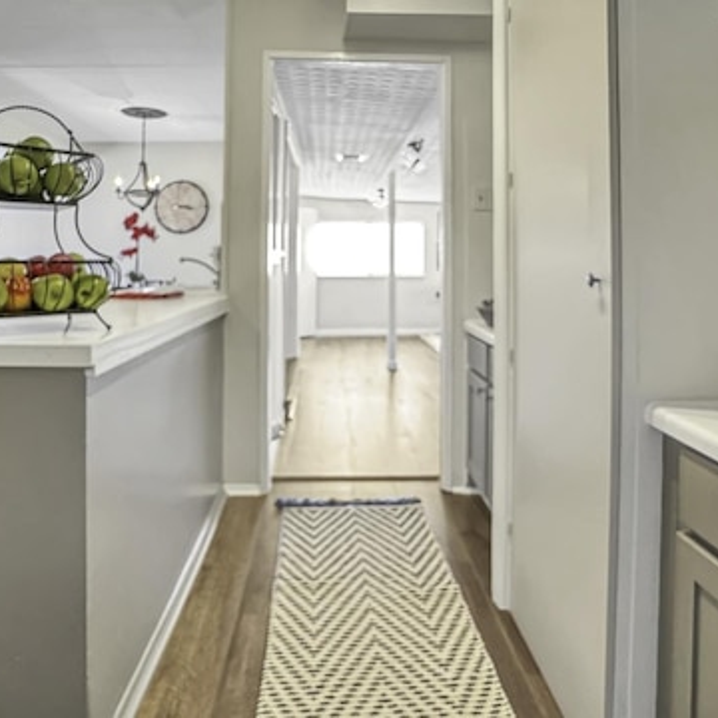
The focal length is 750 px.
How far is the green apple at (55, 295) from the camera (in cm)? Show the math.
Endpoints: (32, 292), (73, 292)
Physical size ≈ 8.5 cm
Apparent size = 73 - 32 = 41 px
Depth = focal length × physical size / apparent size = 750 × 8.5 / 41 = 155.5 cm
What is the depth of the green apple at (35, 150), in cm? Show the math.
Endpoints: (13, 152), (52, 152)
Physical size ≈ 7.9 cm
Apparent size = 52 - 13 = 39 px
Depth = focal length × physical size / apparent size = 750 × 7.9 / 39 = 151.9 cm
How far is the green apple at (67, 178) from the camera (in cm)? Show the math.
Endpoints: (42, 180), (87, 180)
Physical size ≈ 9.3 cm
Apparent size = 87 - 42 = 45 px
Depth = focal length × physical size / apparent size = 750 × 9.3 / 45 = 155.0 cm
